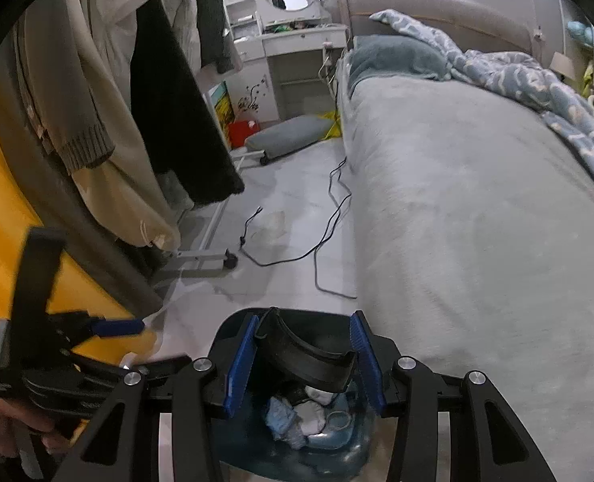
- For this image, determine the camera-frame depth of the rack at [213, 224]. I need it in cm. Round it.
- 90 cm
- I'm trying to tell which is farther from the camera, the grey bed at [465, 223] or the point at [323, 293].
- the point at [323, 293]
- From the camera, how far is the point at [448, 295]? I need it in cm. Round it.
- 15 cm
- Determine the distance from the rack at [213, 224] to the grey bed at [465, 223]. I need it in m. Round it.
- 0.86 m
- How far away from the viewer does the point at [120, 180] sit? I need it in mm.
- 359 mm
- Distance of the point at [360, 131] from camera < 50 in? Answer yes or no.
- yes
